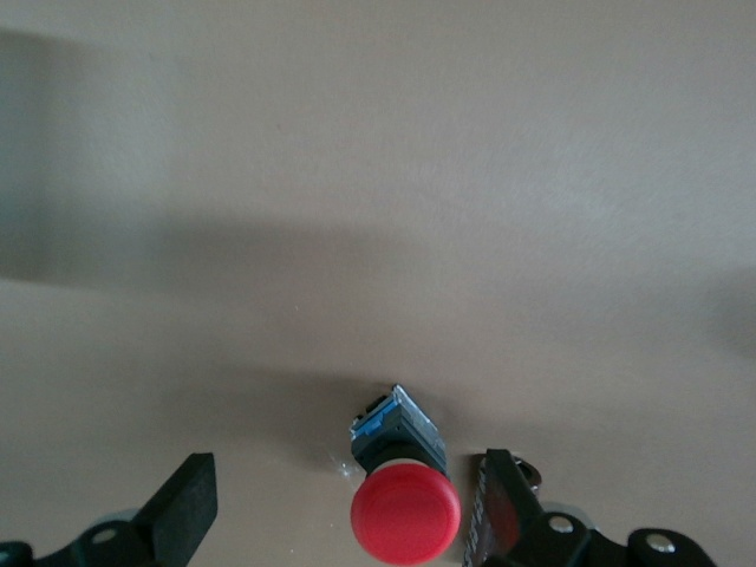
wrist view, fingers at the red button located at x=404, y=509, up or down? down
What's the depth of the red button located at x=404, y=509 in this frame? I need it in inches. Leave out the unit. 6.1
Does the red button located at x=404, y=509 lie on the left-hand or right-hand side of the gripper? right
